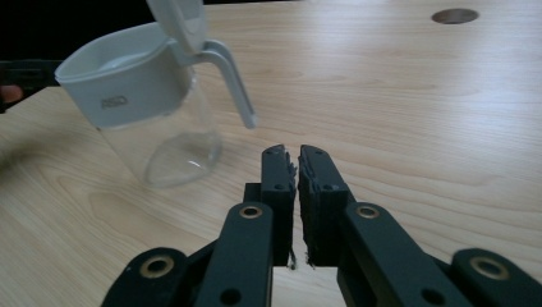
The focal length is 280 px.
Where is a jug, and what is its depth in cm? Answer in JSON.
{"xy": [128, 82], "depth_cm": 16.2}
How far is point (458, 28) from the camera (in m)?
0.32
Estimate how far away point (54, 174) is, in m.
0.27
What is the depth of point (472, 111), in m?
0.22
